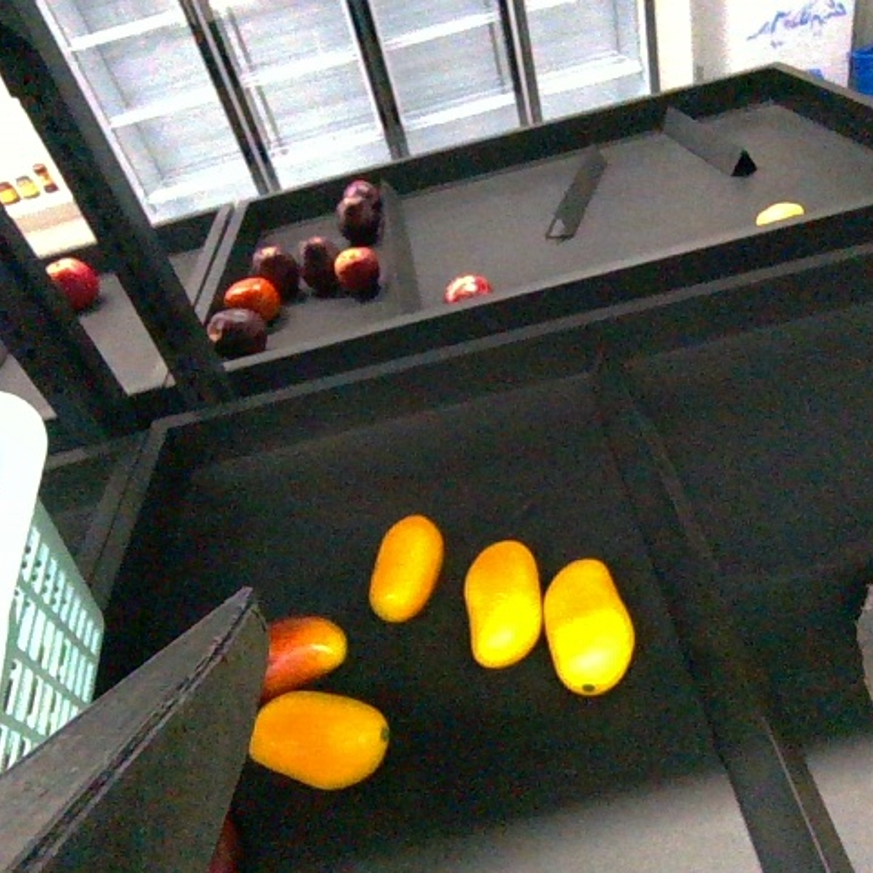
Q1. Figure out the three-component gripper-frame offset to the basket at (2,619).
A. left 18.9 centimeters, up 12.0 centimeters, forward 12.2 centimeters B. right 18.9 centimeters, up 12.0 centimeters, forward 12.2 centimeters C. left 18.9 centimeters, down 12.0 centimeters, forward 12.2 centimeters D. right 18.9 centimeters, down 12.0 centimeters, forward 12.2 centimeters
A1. C.

